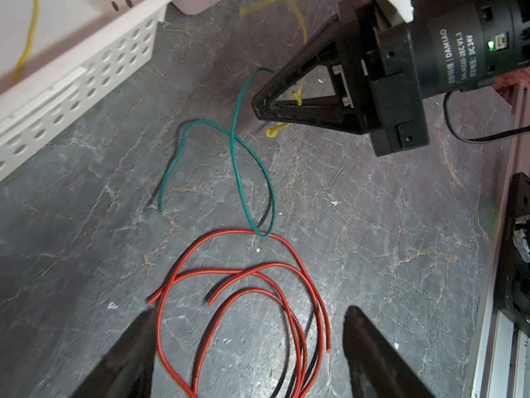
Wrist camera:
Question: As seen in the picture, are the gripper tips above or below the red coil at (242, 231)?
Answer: below

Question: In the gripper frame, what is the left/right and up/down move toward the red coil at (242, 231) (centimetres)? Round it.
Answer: 1 left, 8 down

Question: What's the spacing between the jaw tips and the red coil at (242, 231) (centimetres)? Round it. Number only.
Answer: 15

